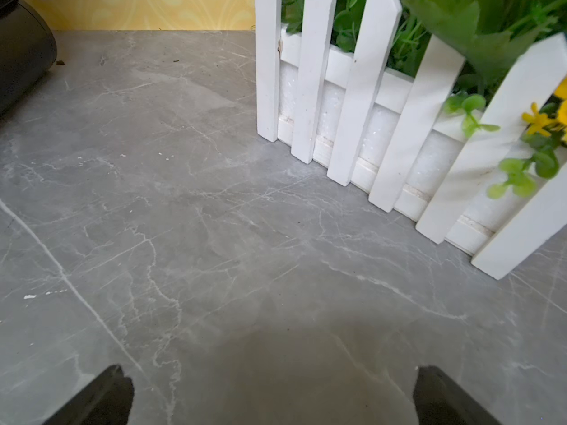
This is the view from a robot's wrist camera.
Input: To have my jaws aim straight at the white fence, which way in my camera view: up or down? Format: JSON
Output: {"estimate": "up"}
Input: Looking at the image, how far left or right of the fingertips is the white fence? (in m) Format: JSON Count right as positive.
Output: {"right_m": 0.056}
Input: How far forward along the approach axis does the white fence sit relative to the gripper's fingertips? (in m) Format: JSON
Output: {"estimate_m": 0.132}
